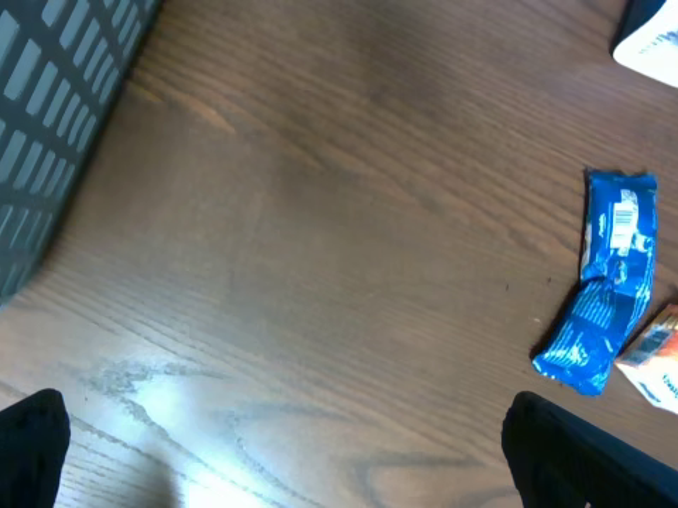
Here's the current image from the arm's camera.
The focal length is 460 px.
How far left/right must the TCP travel to sit in line with the orange packet at pixel (x=677, y=354)?
Answer: Roughly 31.8 centimetres to the right.
How far to the side of the end effector does the blue packet at pixel (x=601, y=318) lie?
Answer: About 25.7 centimetres to the right.
How deep is the blue packet at pixel (x=601, y=318) relative to the fingertips, in the gripper's pointing direction?
Answer: I'd say 23.7 centimetres.
